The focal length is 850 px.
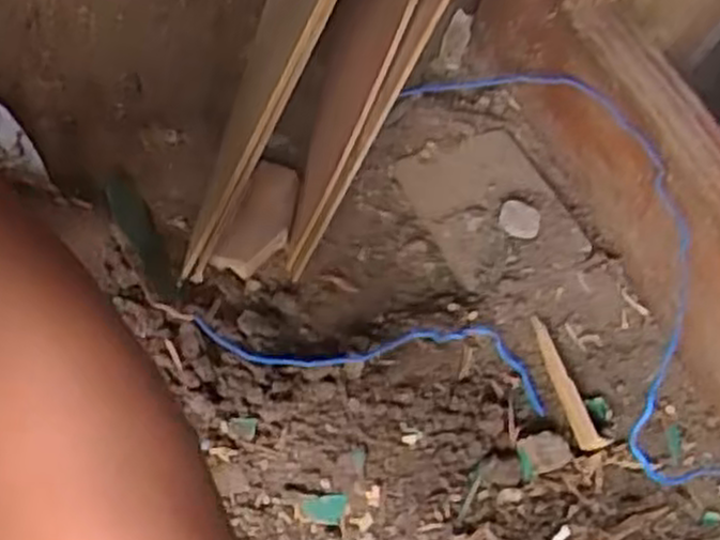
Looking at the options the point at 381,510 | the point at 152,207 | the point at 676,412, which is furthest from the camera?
the point at 152,207

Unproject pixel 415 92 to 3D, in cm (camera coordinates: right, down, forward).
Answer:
(3.9, -12.6, 60.2)

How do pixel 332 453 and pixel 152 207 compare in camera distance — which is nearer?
pixel 332 453

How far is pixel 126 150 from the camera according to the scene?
23.00 inches

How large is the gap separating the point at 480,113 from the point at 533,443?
9.84 inches

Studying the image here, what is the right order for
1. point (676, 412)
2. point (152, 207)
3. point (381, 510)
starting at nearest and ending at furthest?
point (381, 510) → point (676, 412) → point (152, 207)

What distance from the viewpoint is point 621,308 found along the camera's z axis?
20.15 inches

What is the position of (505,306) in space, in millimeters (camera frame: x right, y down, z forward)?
(85, 21, 496)

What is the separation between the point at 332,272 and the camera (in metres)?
0.527

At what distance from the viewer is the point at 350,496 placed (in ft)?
1.443

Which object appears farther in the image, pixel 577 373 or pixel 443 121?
pixel 443 121

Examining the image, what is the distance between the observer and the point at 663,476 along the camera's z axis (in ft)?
1.533

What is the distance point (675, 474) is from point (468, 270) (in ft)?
0.532

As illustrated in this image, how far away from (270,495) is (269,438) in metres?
0.029

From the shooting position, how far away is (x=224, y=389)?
0.465 metres

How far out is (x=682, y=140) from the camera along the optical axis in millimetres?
462

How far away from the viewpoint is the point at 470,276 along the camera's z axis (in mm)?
514

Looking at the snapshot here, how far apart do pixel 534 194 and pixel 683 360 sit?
134 millimetres

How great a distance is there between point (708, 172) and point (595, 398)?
0.447 ft

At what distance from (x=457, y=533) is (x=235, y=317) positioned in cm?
17.7

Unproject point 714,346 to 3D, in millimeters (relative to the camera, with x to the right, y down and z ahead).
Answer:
(196, 43, 475)

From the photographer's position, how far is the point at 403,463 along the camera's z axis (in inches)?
17.68
